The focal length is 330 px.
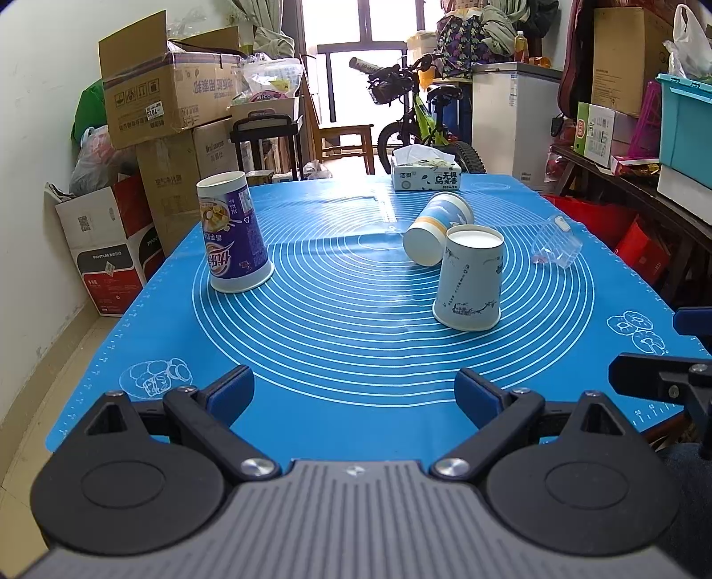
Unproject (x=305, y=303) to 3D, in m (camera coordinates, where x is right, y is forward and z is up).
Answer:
(-0.054, 0.339, -0.013)

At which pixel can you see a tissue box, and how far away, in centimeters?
(425, 174), 60.5 centimeters

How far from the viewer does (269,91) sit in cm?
83.9

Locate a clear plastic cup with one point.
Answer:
(556,243)

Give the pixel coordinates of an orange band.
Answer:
(437,225)

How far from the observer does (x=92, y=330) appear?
1.031 metres

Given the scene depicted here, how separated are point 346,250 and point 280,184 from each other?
381 millimetres

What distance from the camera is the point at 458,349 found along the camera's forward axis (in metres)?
0.271

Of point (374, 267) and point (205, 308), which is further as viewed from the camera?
point (374, 267)

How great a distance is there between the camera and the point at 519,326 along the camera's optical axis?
0.286 meters

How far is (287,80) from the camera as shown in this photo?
0.853 m

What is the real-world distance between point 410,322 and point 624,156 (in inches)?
42.88

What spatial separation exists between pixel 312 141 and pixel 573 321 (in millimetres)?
2067

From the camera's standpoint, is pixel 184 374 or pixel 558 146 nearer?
pixel 184 374

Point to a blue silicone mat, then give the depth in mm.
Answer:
(356,339), 292 mm

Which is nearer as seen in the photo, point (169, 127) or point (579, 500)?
point (579, 500)

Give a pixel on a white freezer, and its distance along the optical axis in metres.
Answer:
(512, 120), 1.309 metres

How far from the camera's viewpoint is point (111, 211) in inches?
32.83

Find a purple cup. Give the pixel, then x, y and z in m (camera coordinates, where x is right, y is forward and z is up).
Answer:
[234,238], at (-0.132, 0.336, 0.055)

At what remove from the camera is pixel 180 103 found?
68.0 centimetres

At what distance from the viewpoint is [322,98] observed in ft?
9.203

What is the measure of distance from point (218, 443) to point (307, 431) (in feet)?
0.531

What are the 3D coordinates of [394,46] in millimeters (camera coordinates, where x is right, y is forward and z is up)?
(352, 2503, 2298)
